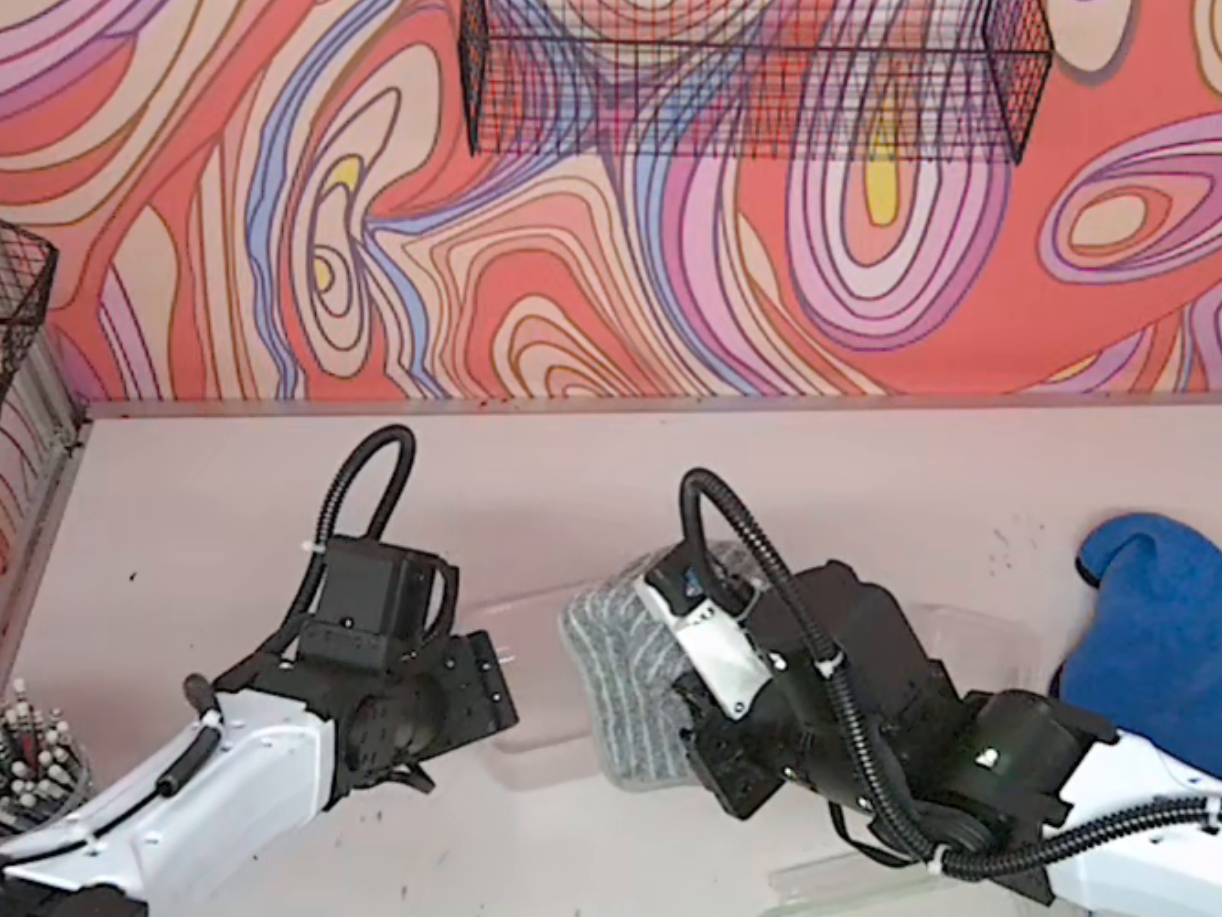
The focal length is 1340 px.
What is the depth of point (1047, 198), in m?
1.113
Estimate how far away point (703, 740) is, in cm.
69.9
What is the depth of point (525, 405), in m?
1.255
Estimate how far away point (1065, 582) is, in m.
1.104
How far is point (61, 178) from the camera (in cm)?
106.9
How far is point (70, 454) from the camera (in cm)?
123.3
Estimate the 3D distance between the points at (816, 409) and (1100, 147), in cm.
33.5
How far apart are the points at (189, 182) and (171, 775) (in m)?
0.680
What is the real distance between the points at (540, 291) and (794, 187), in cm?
24.0
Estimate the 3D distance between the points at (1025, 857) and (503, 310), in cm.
76.7
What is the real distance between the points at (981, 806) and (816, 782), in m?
0.104
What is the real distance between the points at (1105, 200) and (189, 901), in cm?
89.9
